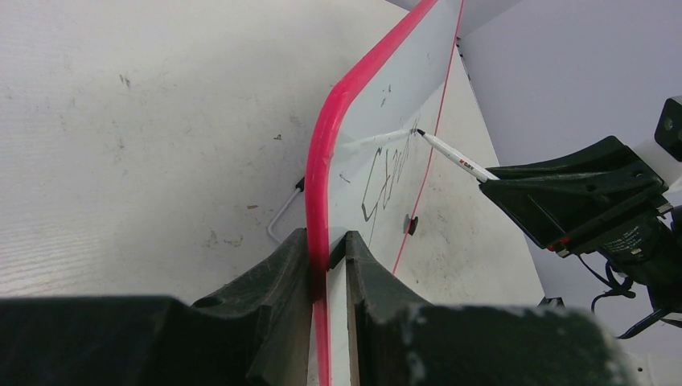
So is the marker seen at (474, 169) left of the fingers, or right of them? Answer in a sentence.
For alignment with the marker seen at (474, 169), the direction of travel is right.
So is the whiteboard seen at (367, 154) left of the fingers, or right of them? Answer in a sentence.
For alignment with the whiteboard seen at (367, 154), the direction of travel is right.
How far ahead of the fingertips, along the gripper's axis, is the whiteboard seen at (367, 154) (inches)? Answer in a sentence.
The remaining forward travel before the fingers are even with the whiteboard seen at (367, 154) is 1.0 in.
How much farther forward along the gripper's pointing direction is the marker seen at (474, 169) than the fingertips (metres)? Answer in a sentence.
For the fingertips to be even with the marker seen at (474, 169), the arm must advance 0.130 m.
